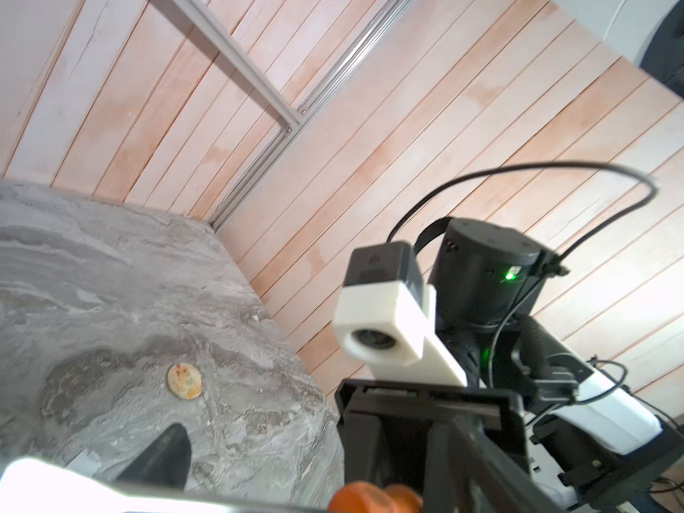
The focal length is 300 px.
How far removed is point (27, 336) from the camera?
1.009ft

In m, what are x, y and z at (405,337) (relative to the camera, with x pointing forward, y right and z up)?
(0.118, 0.024, -0.030)

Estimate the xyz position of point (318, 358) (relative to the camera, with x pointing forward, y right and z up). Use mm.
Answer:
(809, -69, -266)

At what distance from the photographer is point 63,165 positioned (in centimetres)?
49.2

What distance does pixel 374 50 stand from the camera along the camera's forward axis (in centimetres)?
79.6

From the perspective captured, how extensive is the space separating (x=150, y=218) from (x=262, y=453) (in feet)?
1.691

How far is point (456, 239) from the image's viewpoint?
20.8cm

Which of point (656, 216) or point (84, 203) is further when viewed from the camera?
point (656, 216)

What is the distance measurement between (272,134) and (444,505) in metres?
0.849

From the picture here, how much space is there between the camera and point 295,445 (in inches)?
20.90

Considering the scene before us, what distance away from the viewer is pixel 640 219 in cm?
65.1

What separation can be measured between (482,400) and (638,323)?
28.10 inches

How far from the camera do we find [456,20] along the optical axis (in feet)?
2.458

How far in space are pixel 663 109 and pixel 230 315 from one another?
96.0 centimetres

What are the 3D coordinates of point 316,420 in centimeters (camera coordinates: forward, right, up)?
(62.8, -5.8, -33.5)

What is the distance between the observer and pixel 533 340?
0.728ft

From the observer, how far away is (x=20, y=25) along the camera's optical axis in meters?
0.354

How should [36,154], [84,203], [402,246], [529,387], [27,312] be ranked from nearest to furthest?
[402,246] → [529,387] → [27,312] → [36,154] → [84,203]

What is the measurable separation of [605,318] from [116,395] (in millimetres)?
886

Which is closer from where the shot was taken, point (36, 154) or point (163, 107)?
point (36, 154)

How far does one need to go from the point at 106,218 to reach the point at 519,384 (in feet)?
2.203

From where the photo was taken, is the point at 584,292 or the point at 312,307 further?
the point at 312,307

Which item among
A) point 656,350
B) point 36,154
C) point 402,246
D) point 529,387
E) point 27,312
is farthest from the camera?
point 656,350
